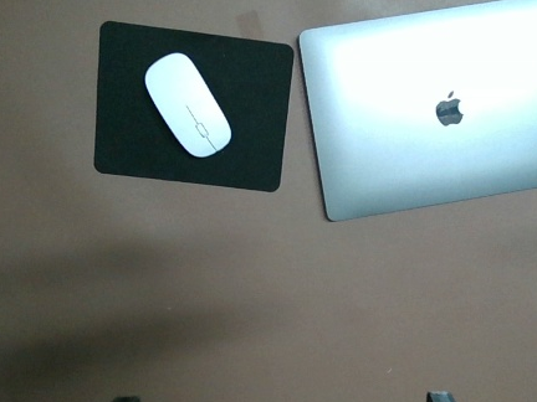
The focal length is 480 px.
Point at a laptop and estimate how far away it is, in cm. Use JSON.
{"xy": [444, 106], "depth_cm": 53.4}
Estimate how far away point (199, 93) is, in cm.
50.5
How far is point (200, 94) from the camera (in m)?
0.506
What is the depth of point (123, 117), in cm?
52.1
